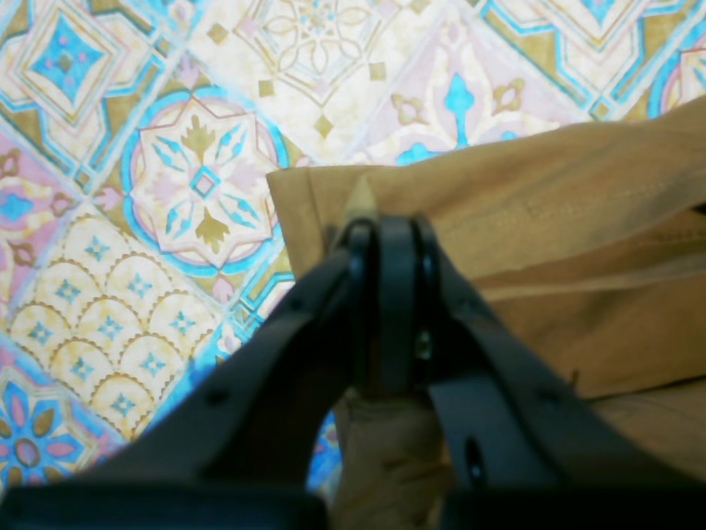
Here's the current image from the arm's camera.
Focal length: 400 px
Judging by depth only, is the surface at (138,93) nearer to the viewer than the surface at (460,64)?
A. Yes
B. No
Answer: B. No
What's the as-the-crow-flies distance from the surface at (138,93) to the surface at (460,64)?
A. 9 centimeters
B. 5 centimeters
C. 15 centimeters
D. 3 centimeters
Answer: C. 15 centimeters
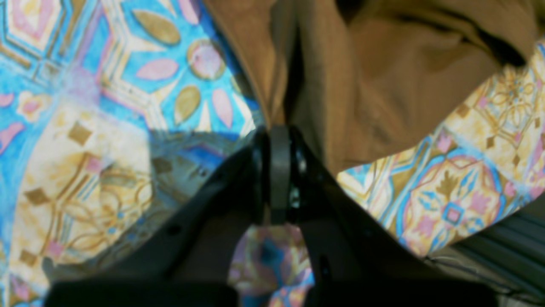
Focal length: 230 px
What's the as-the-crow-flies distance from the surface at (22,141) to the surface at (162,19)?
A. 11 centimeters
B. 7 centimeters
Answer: B. 7 centimeters
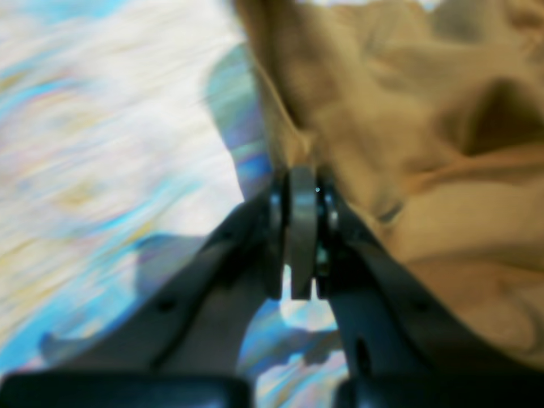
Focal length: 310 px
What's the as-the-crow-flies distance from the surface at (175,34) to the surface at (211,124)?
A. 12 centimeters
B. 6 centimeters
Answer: B. 6 centimeters
